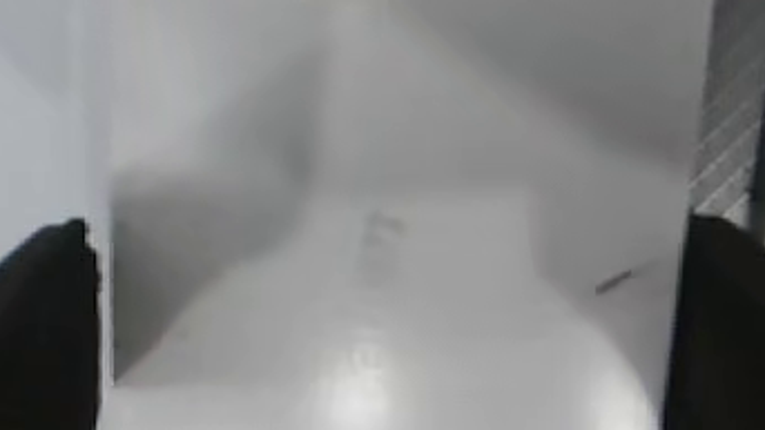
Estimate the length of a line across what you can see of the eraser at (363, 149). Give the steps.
Physical size: about 5.7 cm
Endpoints: (114, 140), (689, 161)
Apparent size = sqrt((689 - 114)^2 + (161 - 140)^2) = 575 px
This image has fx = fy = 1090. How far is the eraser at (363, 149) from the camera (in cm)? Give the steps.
Distance from the camera = focal length * physical size / apparent size = 1090 * 5.7 / 575 = 10.8 cm
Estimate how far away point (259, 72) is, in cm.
10.8
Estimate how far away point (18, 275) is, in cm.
10.2
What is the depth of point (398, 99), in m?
0.108
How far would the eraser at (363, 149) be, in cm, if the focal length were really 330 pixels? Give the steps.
Distance from the camera = focal length * physical size / apparent size = 330 * 5.7 / 575 = 3.3 cm
